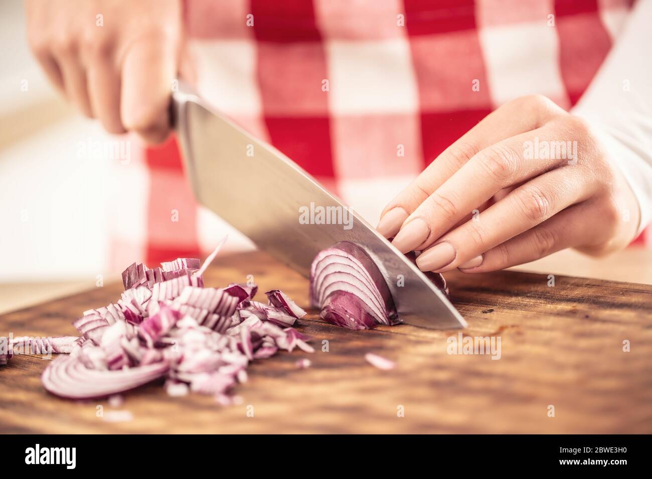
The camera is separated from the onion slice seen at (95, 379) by 35.2 centimetres.
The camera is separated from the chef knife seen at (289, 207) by 43.4 centimetres.
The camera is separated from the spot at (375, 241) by 39.7 centimetres.
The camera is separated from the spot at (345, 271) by 40.7 centimetres.
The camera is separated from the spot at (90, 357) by 36.0 centimetres.
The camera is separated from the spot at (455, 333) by 38.6 centimetres.
